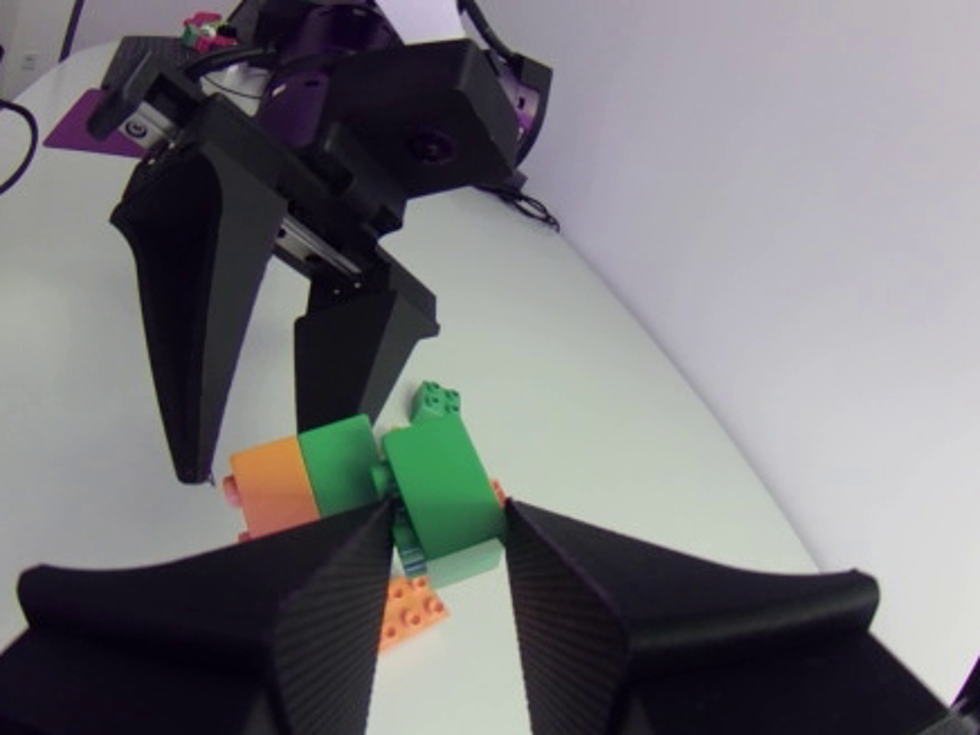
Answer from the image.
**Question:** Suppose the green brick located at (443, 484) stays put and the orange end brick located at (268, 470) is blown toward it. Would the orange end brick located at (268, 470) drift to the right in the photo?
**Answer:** yes

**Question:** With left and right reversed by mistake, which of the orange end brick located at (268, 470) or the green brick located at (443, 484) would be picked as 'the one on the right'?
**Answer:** the orange end brick

